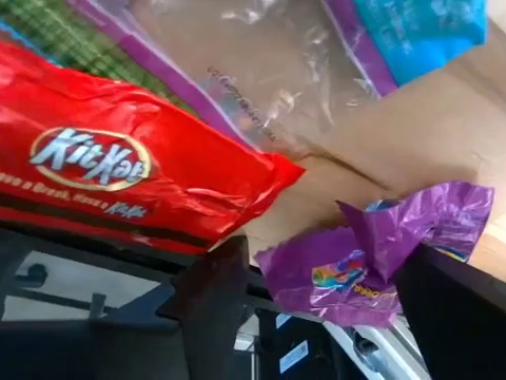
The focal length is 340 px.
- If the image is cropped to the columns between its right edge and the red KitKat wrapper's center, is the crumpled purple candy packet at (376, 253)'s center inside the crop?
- yes
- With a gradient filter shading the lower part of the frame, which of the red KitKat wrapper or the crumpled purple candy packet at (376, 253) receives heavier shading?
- the crumpled purple candy packet
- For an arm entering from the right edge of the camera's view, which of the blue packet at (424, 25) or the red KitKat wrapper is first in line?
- the blue packet
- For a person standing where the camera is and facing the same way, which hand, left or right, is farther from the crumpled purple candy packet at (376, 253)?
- left
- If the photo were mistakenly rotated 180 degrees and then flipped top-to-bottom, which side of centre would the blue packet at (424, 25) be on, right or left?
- left
